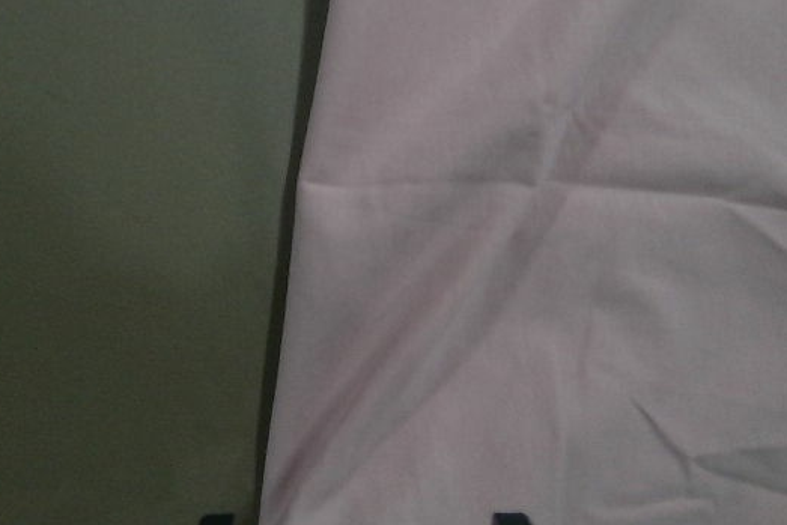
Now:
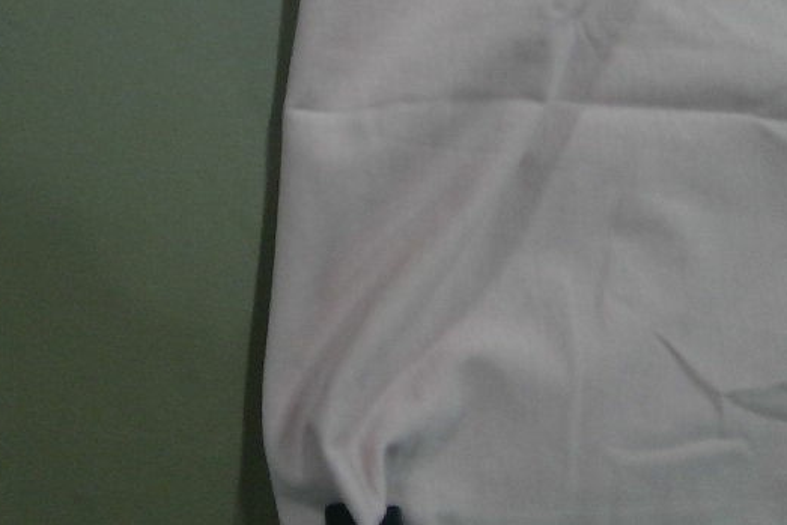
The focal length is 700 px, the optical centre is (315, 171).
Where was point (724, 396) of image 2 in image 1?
[692, 459]
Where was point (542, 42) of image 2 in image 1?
[534, 129]
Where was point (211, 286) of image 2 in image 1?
[226, 347]
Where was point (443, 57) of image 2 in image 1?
[444, 141]
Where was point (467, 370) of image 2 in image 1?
[458, 431]
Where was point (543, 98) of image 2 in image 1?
[533, 182]
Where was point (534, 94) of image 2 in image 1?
[525, 178]
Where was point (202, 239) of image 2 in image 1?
[219, 304]
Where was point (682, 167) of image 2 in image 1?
[658, 246]
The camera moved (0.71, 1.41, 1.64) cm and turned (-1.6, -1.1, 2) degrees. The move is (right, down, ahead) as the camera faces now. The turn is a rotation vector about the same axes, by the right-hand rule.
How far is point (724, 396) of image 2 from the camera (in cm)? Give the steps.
Same point in image 1: (692, 459)
Lens distortion: small
Without the rotation = (692, 459) rotated by (1.6, 1.1, -2) degrees = (715, 426)
Parallax in y = 426 - 396 = 30 px
Pixels from centre = 426 - 171 = 255 px
Depth = (focal length * move down - pixels from centre * move ahead) / parallax = (700 * 1.41 - 255 * 1.64) / 30 = (987 - 418.2) / 30 = 568.8 / 30 = 19.0 cm
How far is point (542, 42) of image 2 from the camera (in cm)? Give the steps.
Same point in image 1: (534, 129)
Lens distortion: small
Without the rotation = (534, 129) rotated by (1.6, 1.1, -2) degrees = (547, 101)
Parallax in y = 101 - 42 = 59 px
Pixels from centre = 101 - 171 = -70 px
Depth = (focal length * move down - pixels from centre * move ahead) / parallax = (700 * 1.41 - (-70) * 1.64) / 59 = (987 - (-114.8)) / 59 = 1101.8 / 59 = 18.7 cm
